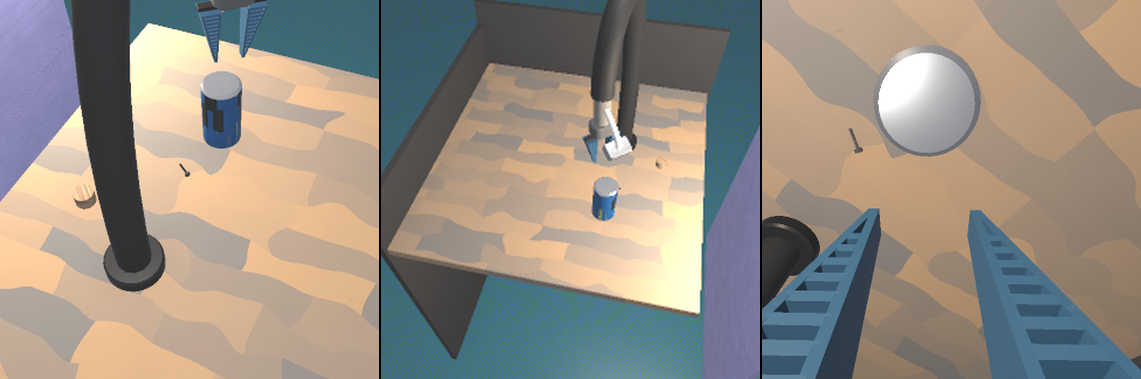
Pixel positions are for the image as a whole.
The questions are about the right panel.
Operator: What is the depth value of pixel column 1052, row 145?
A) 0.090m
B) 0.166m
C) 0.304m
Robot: C)
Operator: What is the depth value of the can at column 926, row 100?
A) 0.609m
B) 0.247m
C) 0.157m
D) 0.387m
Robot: C)
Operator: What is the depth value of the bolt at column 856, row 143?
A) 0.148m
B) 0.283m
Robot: B)
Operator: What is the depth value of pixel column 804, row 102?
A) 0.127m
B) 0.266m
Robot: B)
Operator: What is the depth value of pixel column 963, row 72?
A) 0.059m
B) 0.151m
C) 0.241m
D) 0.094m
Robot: B)
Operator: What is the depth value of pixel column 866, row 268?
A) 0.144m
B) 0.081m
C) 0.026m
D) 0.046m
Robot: B)
